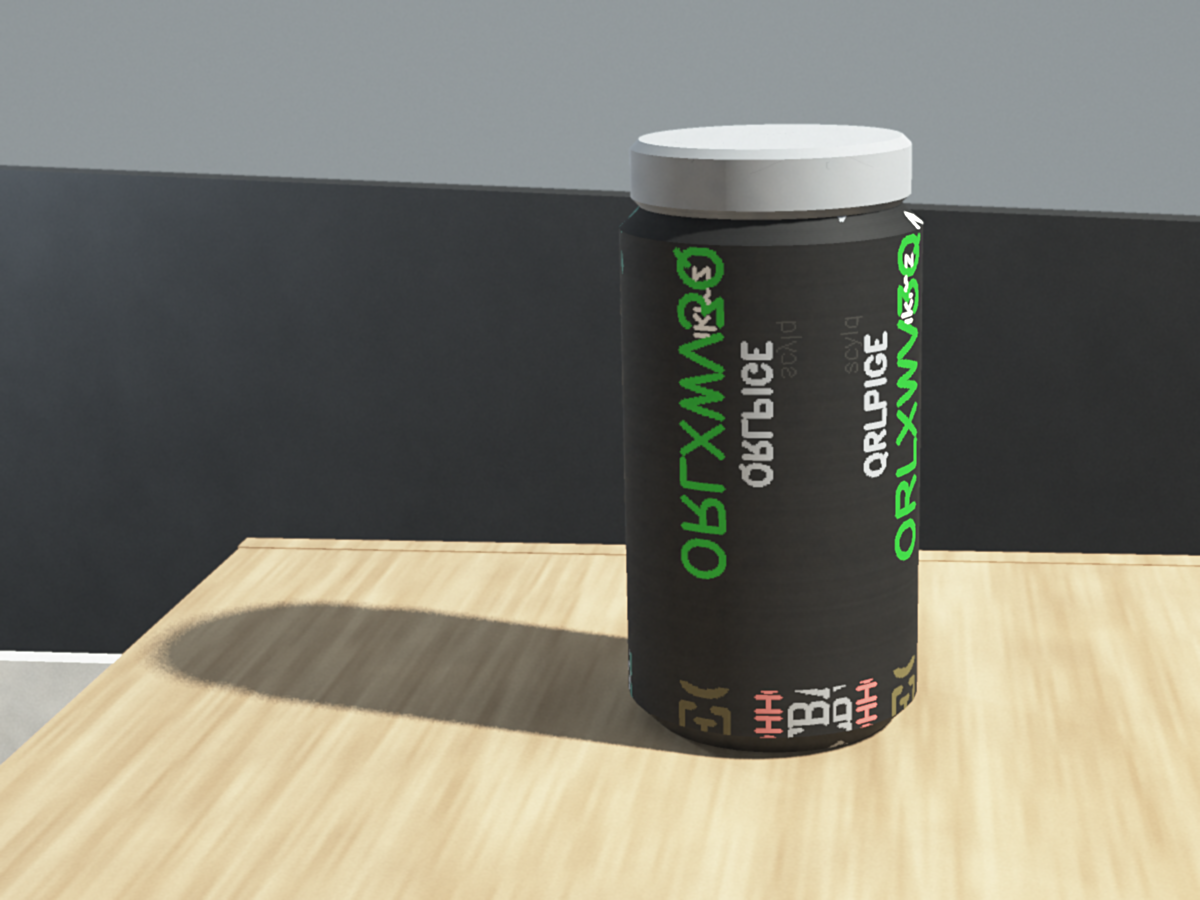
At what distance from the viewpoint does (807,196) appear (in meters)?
0.450

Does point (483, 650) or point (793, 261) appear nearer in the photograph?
point (793, 261)

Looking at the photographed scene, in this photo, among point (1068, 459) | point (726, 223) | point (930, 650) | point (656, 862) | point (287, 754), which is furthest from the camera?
point (1068, 459)

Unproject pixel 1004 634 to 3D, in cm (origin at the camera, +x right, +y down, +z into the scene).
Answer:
(10.7, 4.9, 56.0)

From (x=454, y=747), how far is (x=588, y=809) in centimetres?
4.9

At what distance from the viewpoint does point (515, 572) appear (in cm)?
62.5

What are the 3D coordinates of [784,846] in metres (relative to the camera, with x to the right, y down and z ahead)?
(0.038, 0.081, 0.433)

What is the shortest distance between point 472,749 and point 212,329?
71.5 centimetres

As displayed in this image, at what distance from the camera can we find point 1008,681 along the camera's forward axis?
525 mm

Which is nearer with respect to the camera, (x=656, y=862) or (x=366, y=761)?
(x=656, y=862)

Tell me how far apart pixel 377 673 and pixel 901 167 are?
7.41 inches

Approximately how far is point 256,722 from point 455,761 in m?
0.057

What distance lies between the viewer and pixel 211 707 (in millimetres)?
520

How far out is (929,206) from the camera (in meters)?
0.957

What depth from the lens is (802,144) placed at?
457mm

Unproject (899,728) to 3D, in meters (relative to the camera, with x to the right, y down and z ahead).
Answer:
(0.070, 0.065, 0.495)

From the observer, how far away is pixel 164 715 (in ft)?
1.690

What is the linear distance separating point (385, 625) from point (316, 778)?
0.108m

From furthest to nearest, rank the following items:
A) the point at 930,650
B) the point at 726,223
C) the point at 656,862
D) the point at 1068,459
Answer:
1. the point at 1068,459
2. the point at 930,650
3. the point at 726,223
4. the point at 656,862

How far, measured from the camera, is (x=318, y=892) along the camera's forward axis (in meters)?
0.417

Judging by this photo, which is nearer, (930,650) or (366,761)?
(366,761)

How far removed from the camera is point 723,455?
46.2cm

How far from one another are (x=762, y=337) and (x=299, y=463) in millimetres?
731
